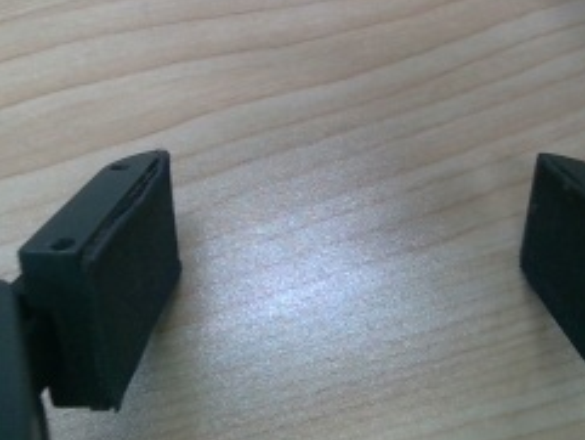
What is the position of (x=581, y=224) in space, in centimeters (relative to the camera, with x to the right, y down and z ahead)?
(4.3, 0.1, 7.6)

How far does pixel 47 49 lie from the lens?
0.423ft

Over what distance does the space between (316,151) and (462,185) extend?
3.3cm

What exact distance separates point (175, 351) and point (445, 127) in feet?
0.245

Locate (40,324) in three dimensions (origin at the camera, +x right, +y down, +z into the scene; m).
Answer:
(-0.030, 0.012, 0.065)

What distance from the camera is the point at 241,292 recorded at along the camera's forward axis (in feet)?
0.343

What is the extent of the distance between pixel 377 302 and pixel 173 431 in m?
0.044

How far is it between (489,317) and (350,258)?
0.029 metres

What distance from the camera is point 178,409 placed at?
0.316 feet

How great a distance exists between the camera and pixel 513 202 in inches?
4.35

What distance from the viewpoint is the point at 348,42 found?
128mm

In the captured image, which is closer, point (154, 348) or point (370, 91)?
point (154, 348)

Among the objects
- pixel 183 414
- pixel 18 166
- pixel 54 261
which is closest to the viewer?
pixel 54 261

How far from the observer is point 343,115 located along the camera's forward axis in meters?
0.120

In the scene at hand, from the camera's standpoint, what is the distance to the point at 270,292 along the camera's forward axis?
10.4 centimetres

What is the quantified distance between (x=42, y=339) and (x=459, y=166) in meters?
0.087

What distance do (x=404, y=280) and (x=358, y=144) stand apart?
0.032 metres

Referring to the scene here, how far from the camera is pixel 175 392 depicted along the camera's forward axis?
0.320 ft

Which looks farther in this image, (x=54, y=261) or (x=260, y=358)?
(x=260, y=358)

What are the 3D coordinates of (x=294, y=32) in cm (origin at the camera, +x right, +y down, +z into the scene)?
(0.1, -4.7, 13.0)

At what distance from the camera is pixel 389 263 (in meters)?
0.106

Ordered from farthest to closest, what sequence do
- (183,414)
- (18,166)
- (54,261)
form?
1. (18,166)
2. (183,414)
3. (54,261)

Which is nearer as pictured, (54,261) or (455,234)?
(54,261)
